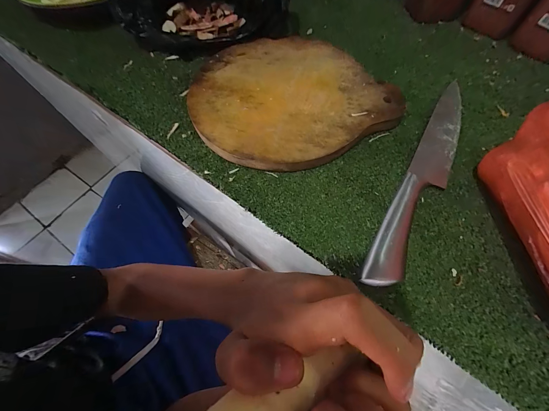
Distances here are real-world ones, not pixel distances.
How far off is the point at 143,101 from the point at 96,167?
163.8 cm

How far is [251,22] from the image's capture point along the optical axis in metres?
0.38

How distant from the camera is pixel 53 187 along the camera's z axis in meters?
1.60

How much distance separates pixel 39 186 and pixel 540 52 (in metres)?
2.29

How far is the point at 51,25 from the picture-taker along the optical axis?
45.6 cm

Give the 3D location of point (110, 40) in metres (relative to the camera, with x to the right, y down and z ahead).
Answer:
(-0.272, -0.273, 0.406)

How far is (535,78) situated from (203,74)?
46.9cm

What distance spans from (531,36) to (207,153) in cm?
49.3

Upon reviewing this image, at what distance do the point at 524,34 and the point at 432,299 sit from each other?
42.9 centimetres

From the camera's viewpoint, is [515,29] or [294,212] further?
[515,29]

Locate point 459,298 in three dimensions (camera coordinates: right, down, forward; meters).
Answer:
(0.166, 0.084, 0.220)

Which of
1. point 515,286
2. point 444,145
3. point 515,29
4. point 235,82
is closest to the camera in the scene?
point 515,286

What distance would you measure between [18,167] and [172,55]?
1.92m

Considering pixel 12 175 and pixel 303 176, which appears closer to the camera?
pixel 303 176

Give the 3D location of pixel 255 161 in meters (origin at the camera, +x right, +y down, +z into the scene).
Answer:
(-0.021, -0.048, 0.268)

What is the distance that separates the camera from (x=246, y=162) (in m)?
0.27

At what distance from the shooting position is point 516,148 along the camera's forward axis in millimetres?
222

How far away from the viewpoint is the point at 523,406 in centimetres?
18.6

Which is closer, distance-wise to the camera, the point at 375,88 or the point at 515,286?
the point at 515,286

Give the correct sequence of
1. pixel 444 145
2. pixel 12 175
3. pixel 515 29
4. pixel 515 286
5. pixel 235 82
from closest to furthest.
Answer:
pixel 515 286
pixel 444 145
pixel 235 82
pixel 515 29
pixel 12 175

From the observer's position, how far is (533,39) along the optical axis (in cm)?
35.6

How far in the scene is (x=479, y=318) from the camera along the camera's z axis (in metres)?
0.21

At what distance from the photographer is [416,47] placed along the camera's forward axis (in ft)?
1.25
